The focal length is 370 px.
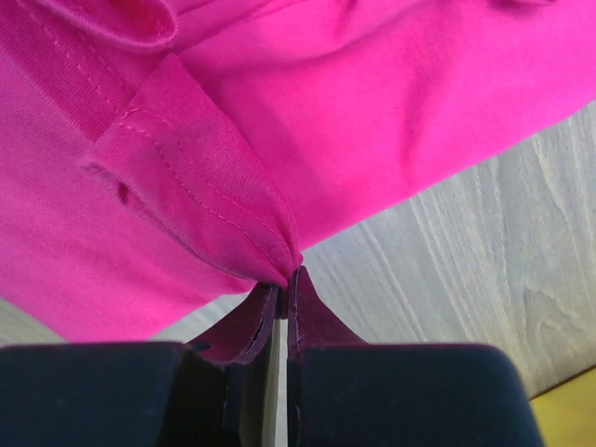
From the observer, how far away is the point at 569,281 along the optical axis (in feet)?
0.79

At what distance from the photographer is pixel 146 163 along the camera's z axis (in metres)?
0.12

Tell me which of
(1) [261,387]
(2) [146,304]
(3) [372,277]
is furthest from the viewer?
(3) [372,277]

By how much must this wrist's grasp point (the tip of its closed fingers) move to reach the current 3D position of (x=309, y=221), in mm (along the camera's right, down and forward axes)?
(10, -22, 29)

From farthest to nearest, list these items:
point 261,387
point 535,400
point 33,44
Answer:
point 535,400 → point 33,44 → point 261,387

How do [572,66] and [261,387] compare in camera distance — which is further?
[572,66]

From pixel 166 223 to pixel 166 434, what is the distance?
104 mm

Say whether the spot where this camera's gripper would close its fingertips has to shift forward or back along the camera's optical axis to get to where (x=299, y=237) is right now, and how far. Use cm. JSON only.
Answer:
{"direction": "forward", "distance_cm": 3.2}

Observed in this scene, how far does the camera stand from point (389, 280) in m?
0.21

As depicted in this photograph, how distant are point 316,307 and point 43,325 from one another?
6.21 inches

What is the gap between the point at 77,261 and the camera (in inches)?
6.32

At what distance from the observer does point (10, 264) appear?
0.516ft

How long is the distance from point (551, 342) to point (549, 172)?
5.51 inches

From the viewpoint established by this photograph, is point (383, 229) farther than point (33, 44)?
Yes

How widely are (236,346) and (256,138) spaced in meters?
0.10

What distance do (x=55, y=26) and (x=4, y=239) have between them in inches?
3.55

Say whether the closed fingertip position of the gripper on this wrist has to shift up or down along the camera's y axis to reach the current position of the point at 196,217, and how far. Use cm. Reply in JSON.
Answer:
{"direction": "up", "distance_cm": 2.2}

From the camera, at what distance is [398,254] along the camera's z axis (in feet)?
0.67

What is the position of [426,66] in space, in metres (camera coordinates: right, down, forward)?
(0.053, -0.066, 0.152)

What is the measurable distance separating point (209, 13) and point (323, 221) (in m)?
0.10

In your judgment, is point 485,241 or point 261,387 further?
point 485,241

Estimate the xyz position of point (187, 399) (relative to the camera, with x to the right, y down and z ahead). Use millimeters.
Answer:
(-11, 17, 36)

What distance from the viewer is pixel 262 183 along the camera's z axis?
0.13 metres

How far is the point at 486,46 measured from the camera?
0.494 ft

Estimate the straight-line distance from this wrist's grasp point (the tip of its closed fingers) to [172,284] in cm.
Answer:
6.0

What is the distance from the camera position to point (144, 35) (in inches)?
4.72

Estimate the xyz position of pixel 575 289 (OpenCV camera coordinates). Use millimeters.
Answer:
(187, 43, 246)
